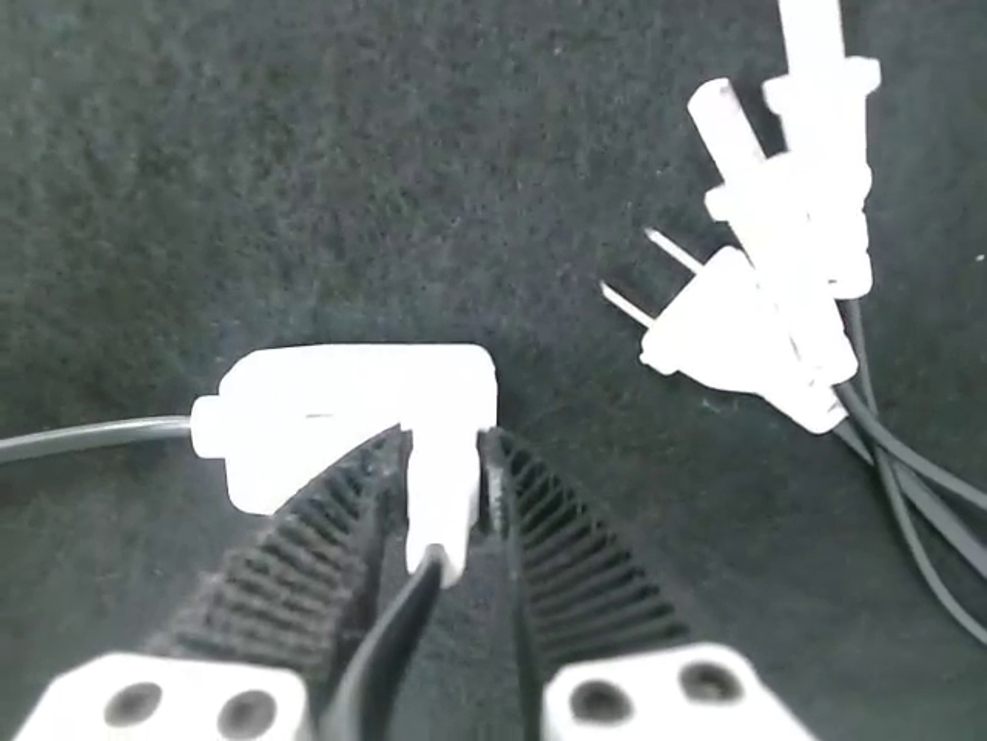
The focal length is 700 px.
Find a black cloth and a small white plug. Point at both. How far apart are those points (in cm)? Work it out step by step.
Black cloth: pixel (235, 178), depth ~ 12.5 cm
Small white plug: pixel (762, 196), depth ~ 10.9 cm
Difference across the image ~ 8.8 cm
Depth difference = 12.5 - 10.9 = 1.6 cm
Distance = sqrt(difference across the image**2 + depth difference**2) = sqrt(8.8**2 + 1.6**2) = 8.9 cm
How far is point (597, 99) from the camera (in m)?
0.118
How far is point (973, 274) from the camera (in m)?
0.126
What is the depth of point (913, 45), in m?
0.114
